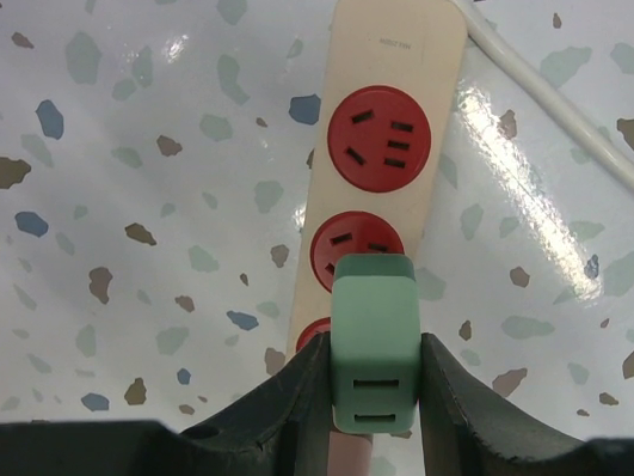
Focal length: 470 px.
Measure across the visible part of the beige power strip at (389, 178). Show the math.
True size ≈ 4.4 cm
Edge pixels: (313, 167), (432, 185)
Size in pixels = √((432 − 313)² + (185 − 167)²) = 120 px
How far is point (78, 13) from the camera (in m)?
0.186
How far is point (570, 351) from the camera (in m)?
0.223
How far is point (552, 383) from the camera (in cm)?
23.0
